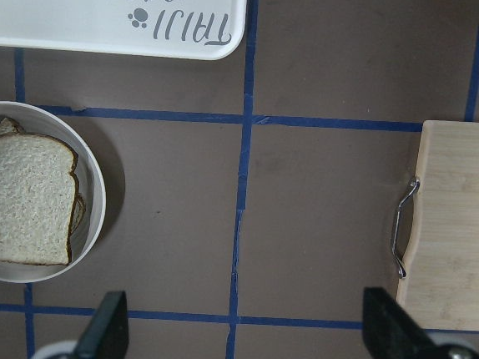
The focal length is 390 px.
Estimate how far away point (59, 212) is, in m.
0.400
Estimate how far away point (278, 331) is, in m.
0.462
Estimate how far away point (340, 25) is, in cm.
39.7
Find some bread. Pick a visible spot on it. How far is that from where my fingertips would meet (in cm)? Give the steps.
Where the fingertips would meet: pixel (242, 301), depth: about 16.0 cm
Bread: pixel (23, 189), depth: about 39.2 cm
Ahead = object depth - fingertip depth = 39.2 - 16.0 = 23.2 cm
Right of the fingertips: about -20.7 cm
Down from the fingertips: about -2.6 cm
Total distance = sqrt(ahead^2 + right^2 + down^2) = sqrt(23.2^2 + (-20.7)^2 + (-2.6)^2) = 31.2 cm
